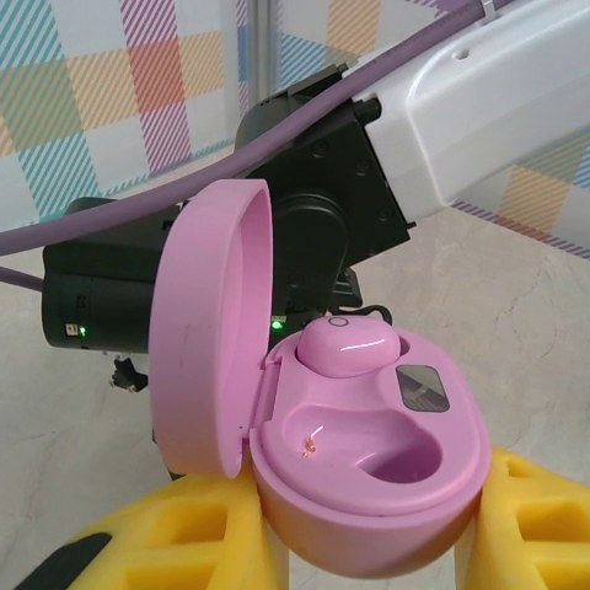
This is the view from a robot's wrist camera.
**Estimate the actual length of the seated purple earbud. Tell me briefly.**
That's around 2.1 centimetres.

**Taking depth into account, what's the distance between the seated purple earbud @ [344, 347] and the open pink case @ [375, 461]? Tell me briefly.**
Roughly 2.4 centimetres.

**What distance separates the open pink case from the camera? Tell me briefly.**
The depth is 7.9 centimetres.

